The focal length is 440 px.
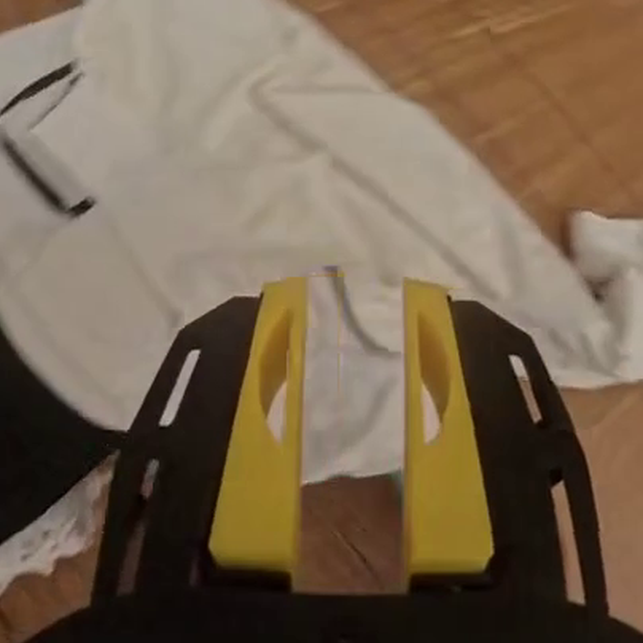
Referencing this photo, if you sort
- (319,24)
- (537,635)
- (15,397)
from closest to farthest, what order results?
1. (537,635)
2. (15,397)
3. (319,24)

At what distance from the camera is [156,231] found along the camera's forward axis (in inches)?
12.99

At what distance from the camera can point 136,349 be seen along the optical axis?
31.7 centimetres

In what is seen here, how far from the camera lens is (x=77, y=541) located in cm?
41.2

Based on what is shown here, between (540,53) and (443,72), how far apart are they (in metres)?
0.12

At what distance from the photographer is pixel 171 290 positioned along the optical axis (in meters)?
0.32

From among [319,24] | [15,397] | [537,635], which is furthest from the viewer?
[319,24]

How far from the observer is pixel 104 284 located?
32.2 cm

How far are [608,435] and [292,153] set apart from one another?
35.4 centimetres

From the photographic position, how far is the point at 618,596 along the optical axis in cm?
30.1

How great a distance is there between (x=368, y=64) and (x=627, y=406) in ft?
1.29

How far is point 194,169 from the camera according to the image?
0.34 meters

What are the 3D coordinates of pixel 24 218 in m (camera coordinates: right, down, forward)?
(-0.257, -0.084, 0.330)

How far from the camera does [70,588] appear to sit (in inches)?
15.82

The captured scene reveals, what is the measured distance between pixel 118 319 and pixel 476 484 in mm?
309

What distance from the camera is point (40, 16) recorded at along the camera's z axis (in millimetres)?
427

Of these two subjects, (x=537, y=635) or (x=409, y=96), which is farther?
(x=409, y=96)

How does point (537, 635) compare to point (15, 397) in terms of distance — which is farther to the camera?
point (15, 397)

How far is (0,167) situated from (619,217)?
58.1cm

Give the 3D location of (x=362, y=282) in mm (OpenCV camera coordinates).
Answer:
(30, -28, 323)

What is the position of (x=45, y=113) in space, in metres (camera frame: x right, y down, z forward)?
(-0.264, -0.191, 0.347)

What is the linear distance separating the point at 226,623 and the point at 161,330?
0.29 meters
